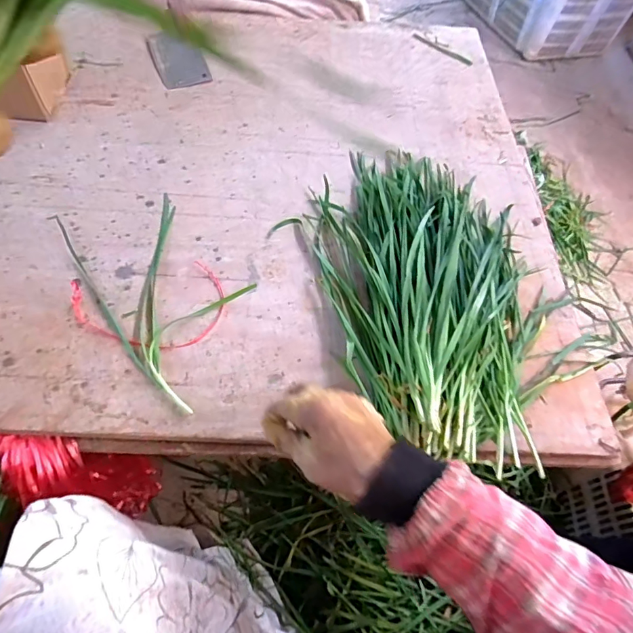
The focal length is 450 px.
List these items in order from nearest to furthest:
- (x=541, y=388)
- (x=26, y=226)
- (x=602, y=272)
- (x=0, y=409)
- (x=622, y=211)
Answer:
(x=0, y=409) < (x=541, y=388) < (x=26, y=226) < (x=602, y=272) < (x=622, y=211)

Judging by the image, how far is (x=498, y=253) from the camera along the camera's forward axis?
1.952 feet

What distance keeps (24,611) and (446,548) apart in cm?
29.4

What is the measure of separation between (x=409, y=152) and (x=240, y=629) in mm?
685

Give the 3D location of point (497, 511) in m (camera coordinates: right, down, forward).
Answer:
(0.121, 0.130, 0.301)

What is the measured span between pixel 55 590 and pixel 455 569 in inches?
11.08

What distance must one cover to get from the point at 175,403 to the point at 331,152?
46.4 cm

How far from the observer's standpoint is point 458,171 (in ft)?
2.310

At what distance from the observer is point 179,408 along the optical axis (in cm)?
46.7

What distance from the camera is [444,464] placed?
1.091ft

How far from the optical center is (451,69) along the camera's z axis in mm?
848

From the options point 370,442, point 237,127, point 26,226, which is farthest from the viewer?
point 237,127

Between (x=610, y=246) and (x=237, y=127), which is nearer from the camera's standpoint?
(x=237, y=127)

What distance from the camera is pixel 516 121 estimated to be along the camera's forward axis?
148.2cm

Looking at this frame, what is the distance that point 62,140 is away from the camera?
0.689 meters

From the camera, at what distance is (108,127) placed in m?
0.717

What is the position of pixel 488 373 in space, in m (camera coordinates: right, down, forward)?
(0.187, 0.061, 0.489)

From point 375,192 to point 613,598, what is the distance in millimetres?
517

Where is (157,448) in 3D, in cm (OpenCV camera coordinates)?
(-16.4, 13.6, 46.4)

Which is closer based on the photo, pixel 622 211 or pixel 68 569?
pixel 68 569

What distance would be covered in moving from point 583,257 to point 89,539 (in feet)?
3.989

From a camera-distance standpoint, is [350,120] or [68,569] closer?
[68,569]

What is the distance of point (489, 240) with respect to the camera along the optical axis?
23.96 inches
